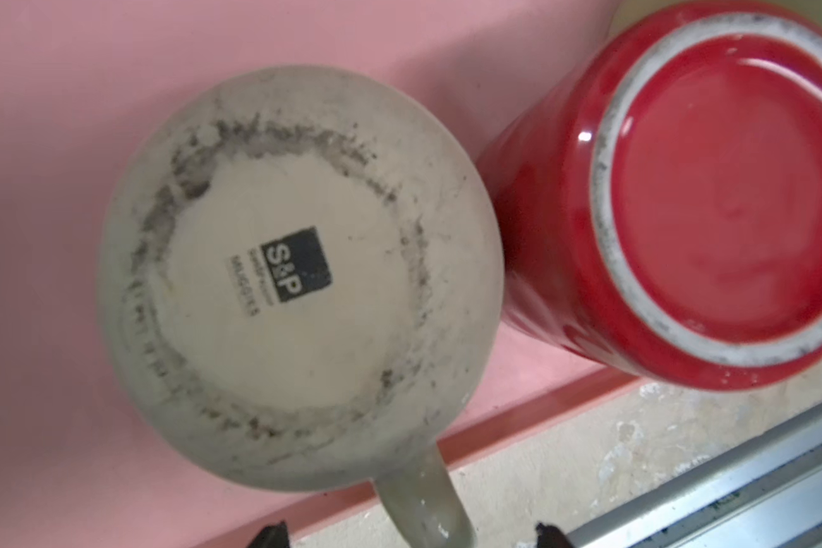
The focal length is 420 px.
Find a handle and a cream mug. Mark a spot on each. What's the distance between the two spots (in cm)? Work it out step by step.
Handle: pixel (417, 493), depth ~ 10.2 cm
Cream mug: pixel (303, 254), depth ~ 7.8 cm
Difference in the image plane ~ 5.7 cm
Depth difference = 10.2 - 7.8 = 2.4 cm
Distance = sqrt(difference in the image plane**2 + depth difference**2) = sqrt(5.7**2 + 2.4**2) = 6.2 cm
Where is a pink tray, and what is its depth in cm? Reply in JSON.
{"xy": [29, 28], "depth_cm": 15.7}
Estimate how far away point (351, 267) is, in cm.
7.9
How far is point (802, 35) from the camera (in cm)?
9.0
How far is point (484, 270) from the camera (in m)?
0.09
